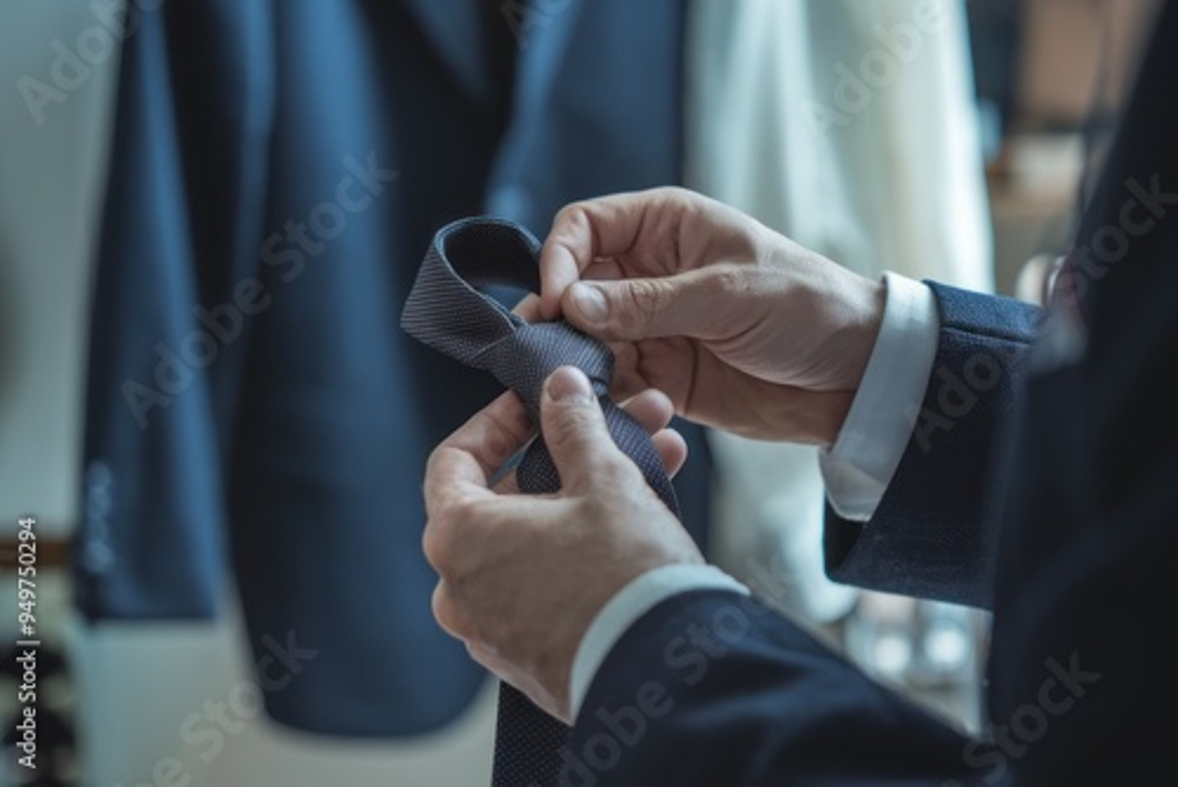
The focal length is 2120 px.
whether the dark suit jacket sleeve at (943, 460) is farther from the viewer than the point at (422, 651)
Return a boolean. False
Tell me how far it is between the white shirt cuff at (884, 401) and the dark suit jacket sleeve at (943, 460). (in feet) 0.1
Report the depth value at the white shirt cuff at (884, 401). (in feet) 2.8
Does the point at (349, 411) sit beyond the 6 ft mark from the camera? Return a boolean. False
